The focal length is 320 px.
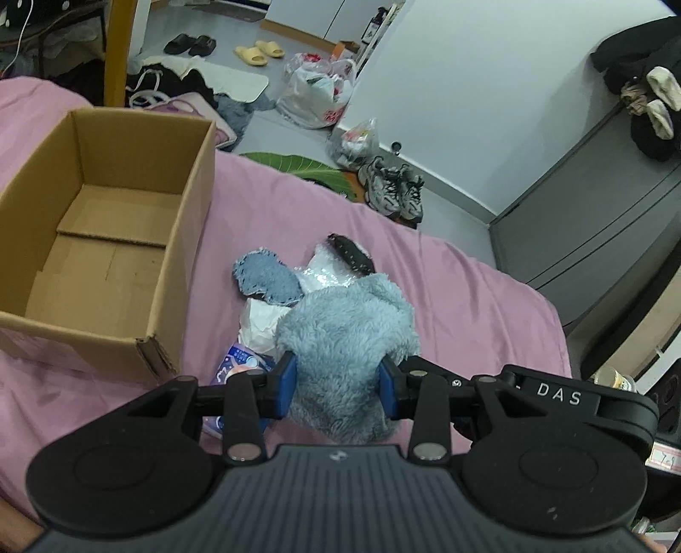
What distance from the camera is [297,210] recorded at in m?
0.34

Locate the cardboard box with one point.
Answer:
(187,238)

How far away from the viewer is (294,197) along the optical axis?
1.136 feet

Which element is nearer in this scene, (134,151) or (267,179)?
(134,151)

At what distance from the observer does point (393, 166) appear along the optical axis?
115.3 cm

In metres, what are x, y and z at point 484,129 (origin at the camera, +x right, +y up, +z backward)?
(0.613, 0.643, -1.100)

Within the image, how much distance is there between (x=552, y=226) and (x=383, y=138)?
81.7 centimetres

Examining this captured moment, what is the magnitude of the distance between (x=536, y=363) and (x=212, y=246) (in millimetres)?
449

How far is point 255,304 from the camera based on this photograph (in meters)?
0.25

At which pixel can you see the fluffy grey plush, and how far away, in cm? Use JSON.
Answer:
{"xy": [344, 336], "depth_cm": 13.7}

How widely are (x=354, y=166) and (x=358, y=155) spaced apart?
2.48 inches

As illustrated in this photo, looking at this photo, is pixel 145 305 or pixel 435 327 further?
pixel 435 327

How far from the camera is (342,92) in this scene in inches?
43.32

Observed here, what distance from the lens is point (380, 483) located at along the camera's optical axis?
0.166ft

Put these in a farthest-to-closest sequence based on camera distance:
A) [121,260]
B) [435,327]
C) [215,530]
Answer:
[435,327] > [121,260] > [215,530]

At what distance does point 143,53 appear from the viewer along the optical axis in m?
1.07

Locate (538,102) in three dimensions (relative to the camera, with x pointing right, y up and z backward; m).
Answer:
(0.804, 0.727, -0.918)

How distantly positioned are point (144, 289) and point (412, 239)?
30.9 cm

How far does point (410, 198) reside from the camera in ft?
3.70
